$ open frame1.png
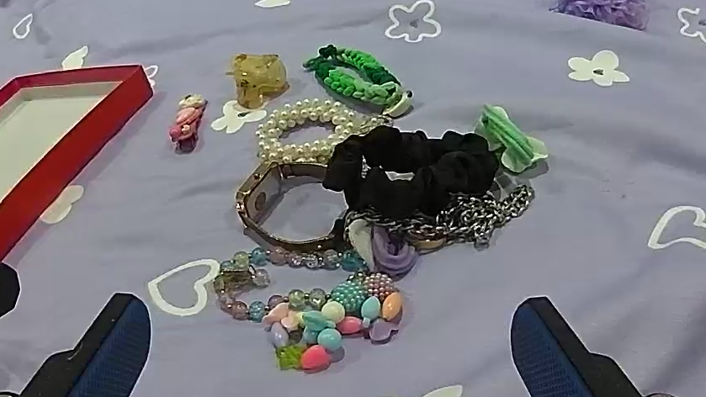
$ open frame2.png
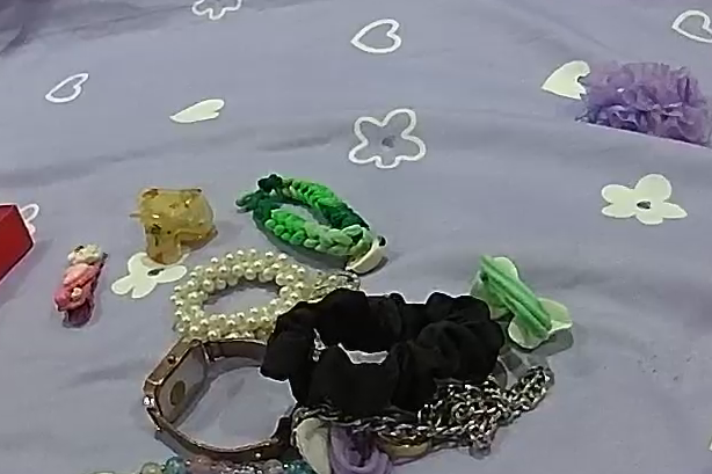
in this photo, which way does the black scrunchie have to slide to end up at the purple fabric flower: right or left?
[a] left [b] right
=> b
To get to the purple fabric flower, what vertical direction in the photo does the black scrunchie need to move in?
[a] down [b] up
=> b
